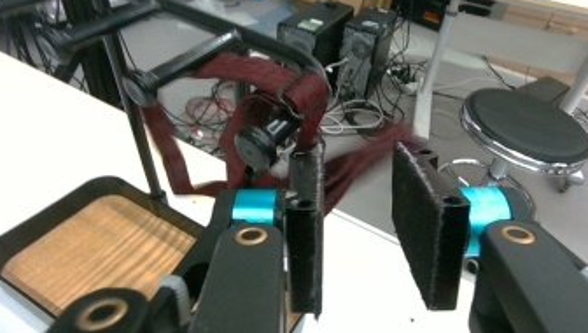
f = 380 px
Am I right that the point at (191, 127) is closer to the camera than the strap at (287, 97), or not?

no

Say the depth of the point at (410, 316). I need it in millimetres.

270 millimetres

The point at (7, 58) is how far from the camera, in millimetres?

519 millimetres

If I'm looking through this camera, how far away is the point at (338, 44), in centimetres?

154.6 centimetres

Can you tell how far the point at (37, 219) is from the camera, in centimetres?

27.7 centimetres

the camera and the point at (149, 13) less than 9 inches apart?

yes

